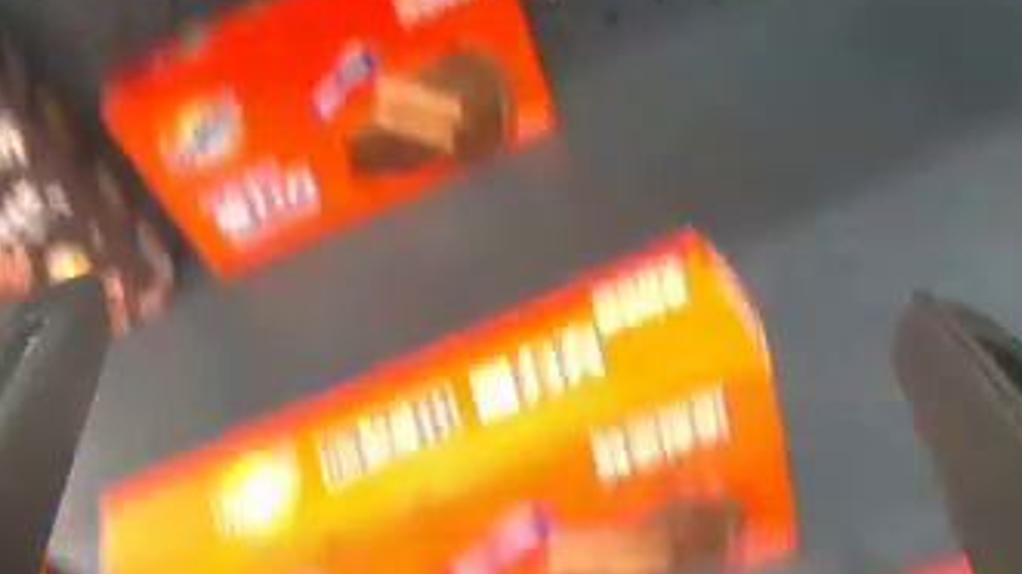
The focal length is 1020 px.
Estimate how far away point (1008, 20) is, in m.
0.400
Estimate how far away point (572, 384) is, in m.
0.218
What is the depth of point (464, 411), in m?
0.222
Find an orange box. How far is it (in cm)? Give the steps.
Pixel: (313, 106)
Edges: (150, 182), (521, 6)
Span in the image = sqrt((521 - 150)**2 + (182 - 6)**2) = 411 px
Physical span ~ 16.3 cm
Depth = focal length * physical span / span in the image = 1020 * 16.3 / 411 = 40.5 cm
